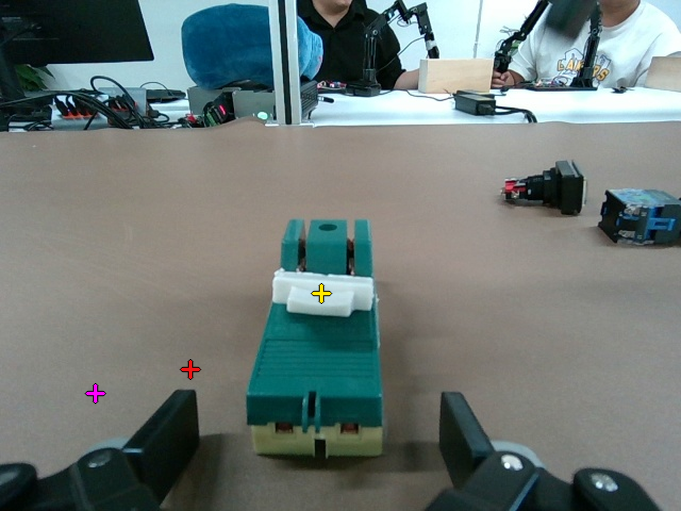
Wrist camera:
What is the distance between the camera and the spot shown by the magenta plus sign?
0.167 metres

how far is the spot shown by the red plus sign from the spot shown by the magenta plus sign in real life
0.038 metres

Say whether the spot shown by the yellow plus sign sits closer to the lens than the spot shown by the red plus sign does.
yep

